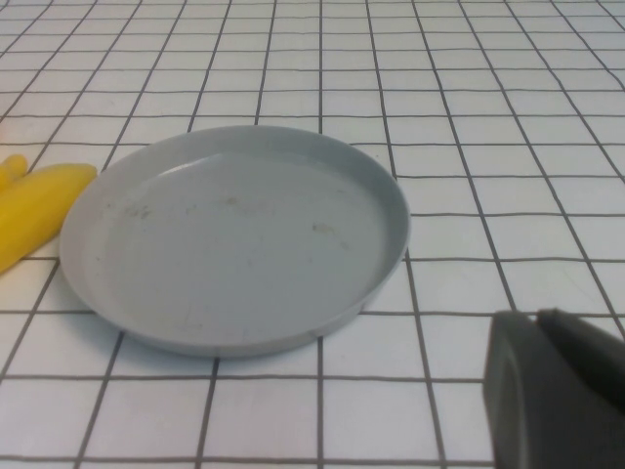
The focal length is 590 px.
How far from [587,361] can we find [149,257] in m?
0.29

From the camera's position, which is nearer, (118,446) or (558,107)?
(118,446)

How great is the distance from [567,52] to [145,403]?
1.702 feet

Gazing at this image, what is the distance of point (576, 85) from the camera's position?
20.65 inches

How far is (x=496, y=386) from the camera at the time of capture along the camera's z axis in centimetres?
11.1

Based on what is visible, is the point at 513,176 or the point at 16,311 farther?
the point at 513,176

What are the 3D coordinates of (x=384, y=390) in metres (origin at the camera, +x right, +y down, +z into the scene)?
(0.034, 0.067, 0.278)

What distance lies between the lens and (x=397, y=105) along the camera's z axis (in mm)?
497

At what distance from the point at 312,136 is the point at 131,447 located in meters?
0.24

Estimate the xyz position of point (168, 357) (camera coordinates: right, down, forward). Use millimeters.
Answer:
(-70, 54, 291)

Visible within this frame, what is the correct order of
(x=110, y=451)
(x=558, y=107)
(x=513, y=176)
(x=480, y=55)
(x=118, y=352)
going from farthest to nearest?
(x=480, y=55), (x=558, y=107), (x=513, y=176), (x=118, y=352), (x=110, y=451)

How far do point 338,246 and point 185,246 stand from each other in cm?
9.0

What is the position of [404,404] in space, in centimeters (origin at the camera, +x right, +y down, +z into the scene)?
(4.3, 7.2, 27.2)

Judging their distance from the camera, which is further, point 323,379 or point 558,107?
point 558,107

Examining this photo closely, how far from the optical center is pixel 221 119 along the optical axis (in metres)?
0.48

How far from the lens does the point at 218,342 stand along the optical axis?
0.29 metres

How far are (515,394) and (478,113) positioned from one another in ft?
1.38

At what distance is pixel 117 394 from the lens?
0.903 feet

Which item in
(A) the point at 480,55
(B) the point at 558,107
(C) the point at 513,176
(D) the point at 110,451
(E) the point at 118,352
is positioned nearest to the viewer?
(D) the point at 110,451

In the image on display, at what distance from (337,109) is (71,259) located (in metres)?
0.26

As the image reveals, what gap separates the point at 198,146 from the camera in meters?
0.41

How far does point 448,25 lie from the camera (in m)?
0.63

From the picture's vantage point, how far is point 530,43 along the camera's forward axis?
0.59 meters
